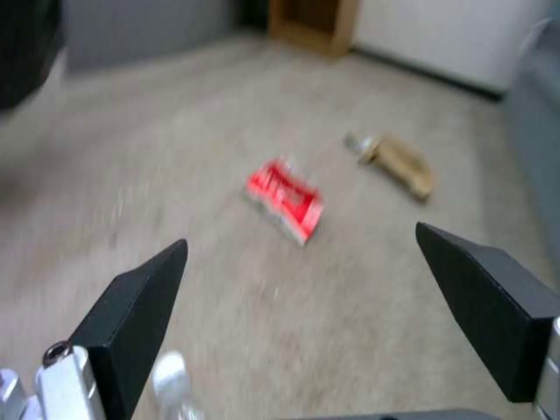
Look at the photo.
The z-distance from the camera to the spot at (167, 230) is 45.3 centimeters.
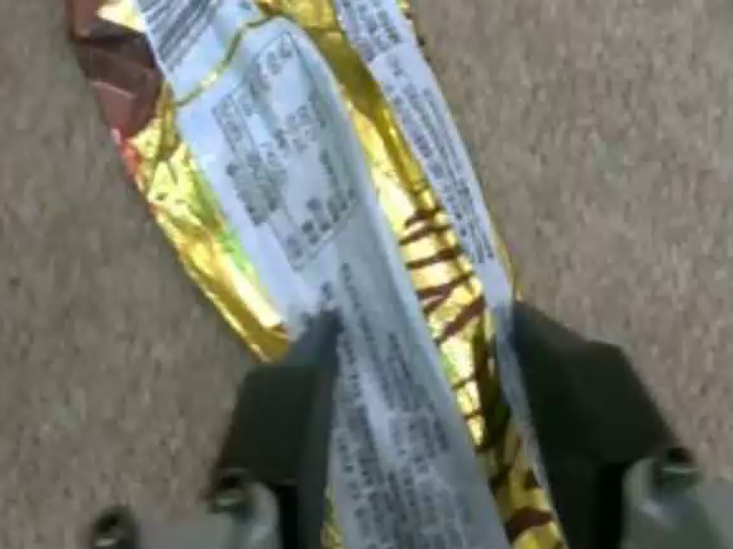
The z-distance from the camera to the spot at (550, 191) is 13.6 centimeters.
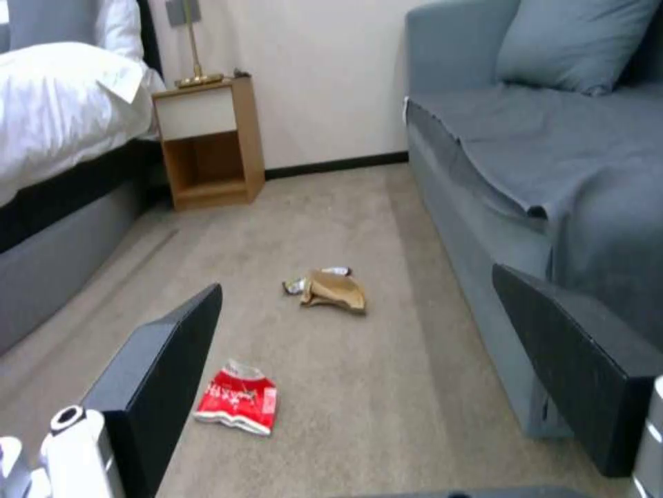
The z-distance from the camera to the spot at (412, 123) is 130.6 centimeters.
